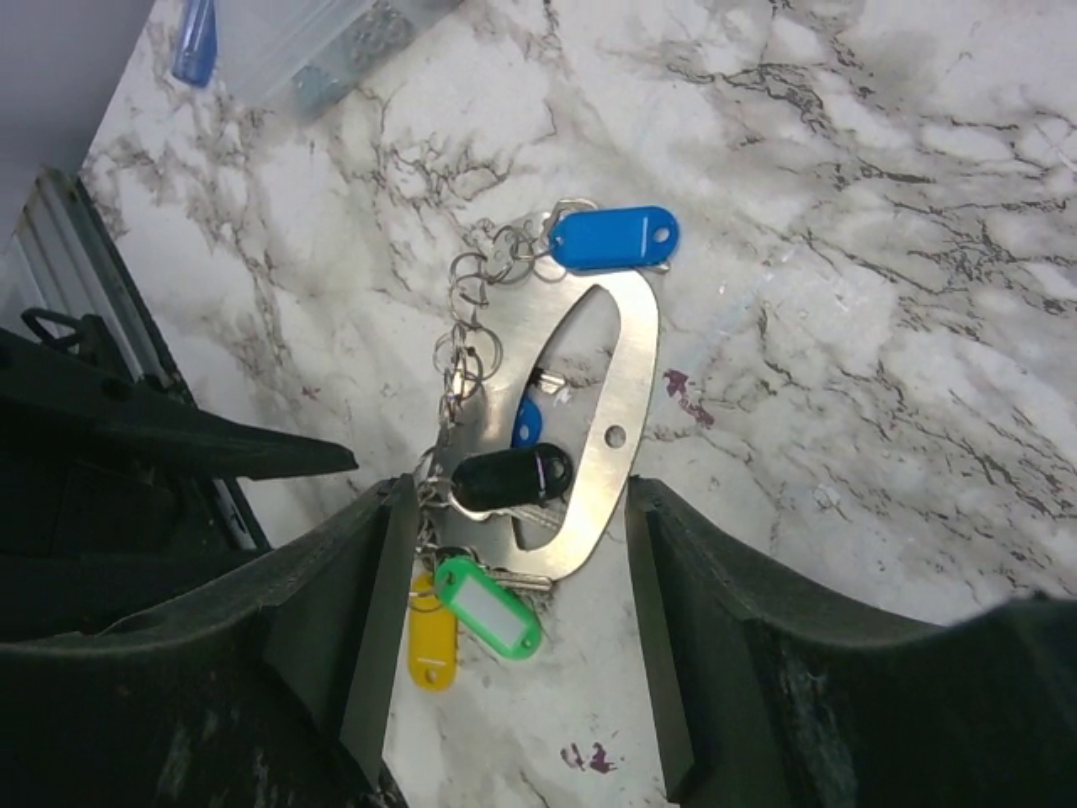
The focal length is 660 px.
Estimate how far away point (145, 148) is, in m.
0.47
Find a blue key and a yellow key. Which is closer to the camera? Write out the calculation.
Blue key: pixel (623, 236), depth: about 23.9 cm
Yellow key: pixel (431, 623), depth: about 27.2 cm
Comparison: 23.9 < 27.2
Closer: blue key
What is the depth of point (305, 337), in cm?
34.6
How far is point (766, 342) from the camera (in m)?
0.21
